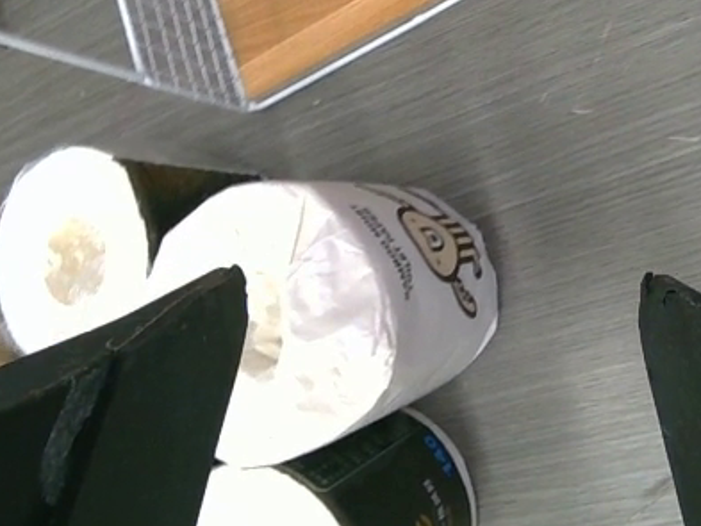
Input: Suppose the picture is reflected across a vertical line. Would the printed tan roll near (x=370, y=279) then sit to the left or right of the white roll near (x=68, y=243)?
Output: Left.
Input: To move the printed tan roll near (x=370, y=279) onto the spot of the white roll near (x=68, y=243) by the shortest path, which way does it go in the image, right or left?
Output: Left.
